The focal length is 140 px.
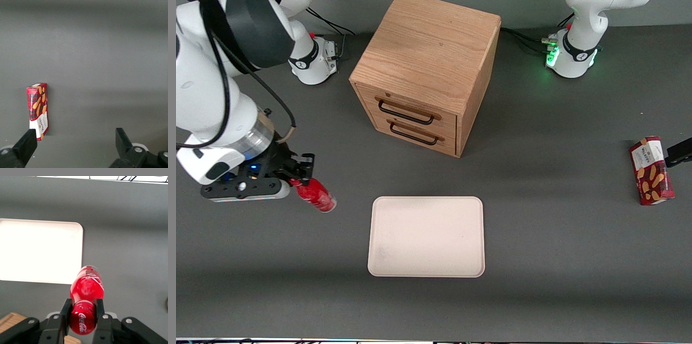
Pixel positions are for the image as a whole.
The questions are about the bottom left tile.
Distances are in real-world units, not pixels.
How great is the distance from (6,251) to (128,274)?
548 mm

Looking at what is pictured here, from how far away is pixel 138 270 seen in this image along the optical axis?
0.583 meters

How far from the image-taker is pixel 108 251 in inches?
22.92

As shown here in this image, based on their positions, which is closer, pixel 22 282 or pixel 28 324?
pixel 28 324

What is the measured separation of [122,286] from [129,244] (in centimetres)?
18.5

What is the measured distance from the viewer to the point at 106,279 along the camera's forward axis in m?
0.592

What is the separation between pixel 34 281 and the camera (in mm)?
607

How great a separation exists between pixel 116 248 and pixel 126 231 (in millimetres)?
85

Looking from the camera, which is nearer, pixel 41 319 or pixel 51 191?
pixel 51 191

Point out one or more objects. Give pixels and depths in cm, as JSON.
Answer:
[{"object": "bottle", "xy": [86, 286], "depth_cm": 17.9}]

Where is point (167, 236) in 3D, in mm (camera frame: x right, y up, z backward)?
(365, 105, -565)

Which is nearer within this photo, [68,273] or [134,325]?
[134,325]

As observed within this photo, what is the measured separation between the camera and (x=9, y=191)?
58.2 centimetres

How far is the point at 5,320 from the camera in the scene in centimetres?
56.3

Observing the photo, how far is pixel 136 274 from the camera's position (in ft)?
1.917

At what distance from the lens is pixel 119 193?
0.561 m

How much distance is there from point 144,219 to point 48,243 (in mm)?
429

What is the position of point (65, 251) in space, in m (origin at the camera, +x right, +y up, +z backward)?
(-0.080, 0.039, -0.589)
